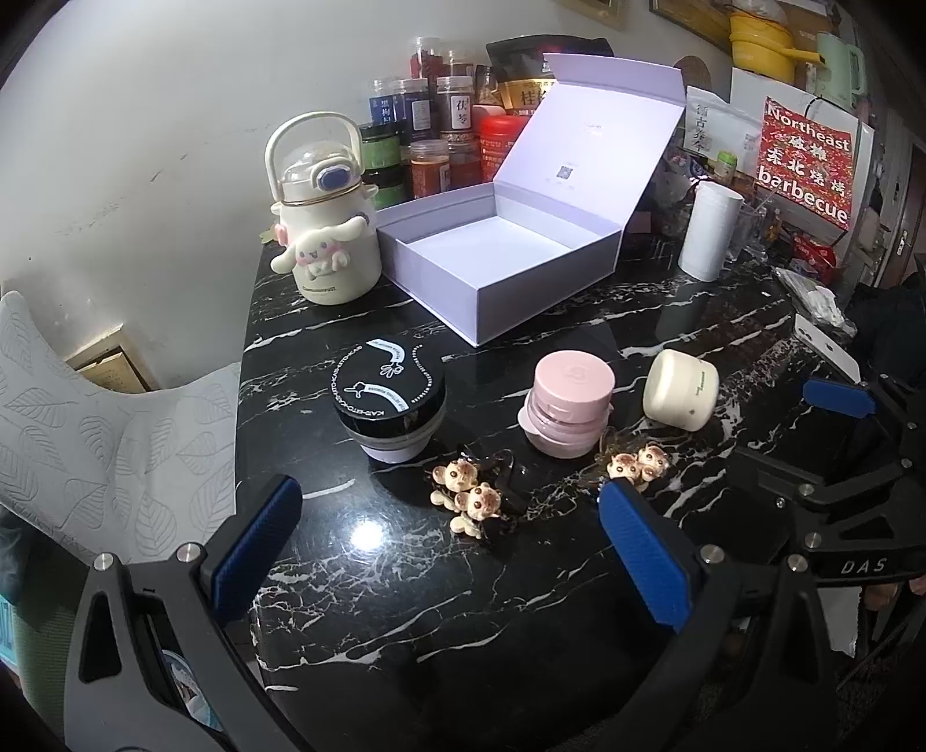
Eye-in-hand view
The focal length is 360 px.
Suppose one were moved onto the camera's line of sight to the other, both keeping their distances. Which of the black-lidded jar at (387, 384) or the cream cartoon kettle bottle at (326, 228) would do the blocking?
the black-lidded jar
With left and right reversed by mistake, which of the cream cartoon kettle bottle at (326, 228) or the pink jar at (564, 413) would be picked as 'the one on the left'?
the pink jar
